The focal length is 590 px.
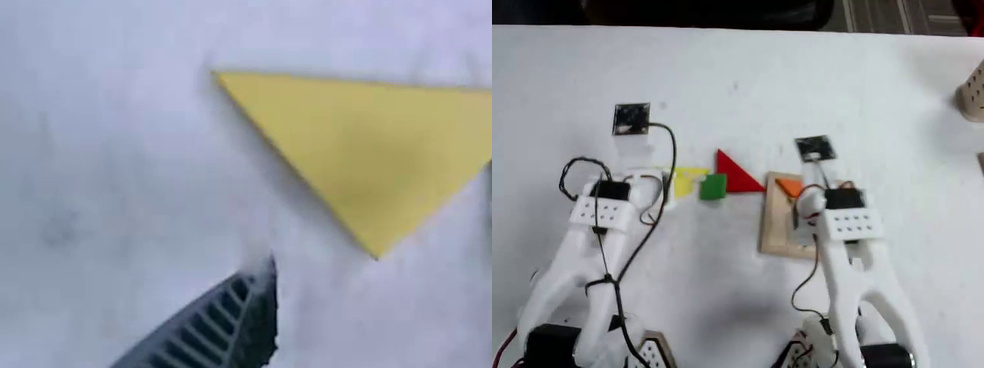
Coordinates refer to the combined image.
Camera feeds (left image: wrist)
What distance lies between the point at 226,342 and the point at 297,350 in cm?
5.5

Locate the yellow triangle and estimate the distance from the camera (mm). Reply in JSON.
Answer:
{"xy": [384, 146], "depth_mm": 143}

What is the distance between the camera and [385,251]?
0.473ft

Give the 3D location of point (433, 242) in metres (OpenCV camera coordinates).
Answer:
(0.050, 0.015, 0.154)

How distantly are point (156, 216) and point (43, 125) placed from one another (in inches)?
1.40

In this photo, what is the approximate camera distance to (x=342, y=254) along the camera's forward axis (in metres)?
0.15

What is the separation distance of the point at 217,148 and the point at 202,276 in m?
0.03

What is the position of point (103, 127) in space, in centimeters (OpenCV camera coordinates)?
(-3.6, -1.4, 15.3)

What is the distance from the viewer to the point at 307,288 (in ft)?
0.51

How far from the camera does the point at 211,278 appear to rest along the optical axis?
155 millimetres

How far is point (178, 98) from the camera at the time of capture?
152mm

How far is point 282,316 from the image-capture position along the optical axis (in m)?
0.16

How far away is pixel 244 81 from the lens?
0.473 ft

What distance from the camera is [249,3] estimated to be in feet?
0.49
